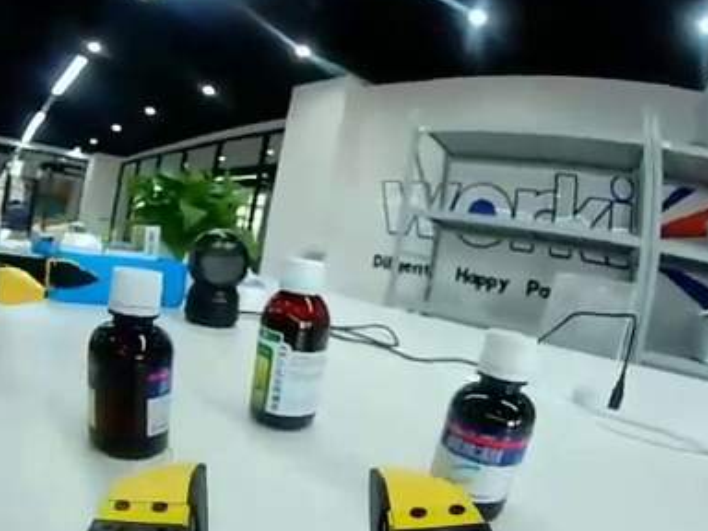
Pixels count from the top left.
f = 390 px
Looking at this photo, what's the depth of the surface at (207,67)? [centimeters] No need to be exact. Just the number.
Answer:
356
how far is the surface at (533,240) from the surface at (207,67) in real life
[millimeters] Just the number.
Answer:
3532
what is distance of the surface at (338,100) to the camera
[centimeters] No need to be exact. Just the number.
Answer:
330
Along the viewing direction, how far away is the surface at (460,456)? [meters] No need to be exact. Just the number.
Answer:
0.17
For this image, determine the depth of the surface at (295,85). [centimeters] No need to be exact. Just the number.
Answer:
381
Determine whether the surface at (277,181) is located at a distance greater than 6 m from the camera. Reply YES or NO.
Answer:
NO
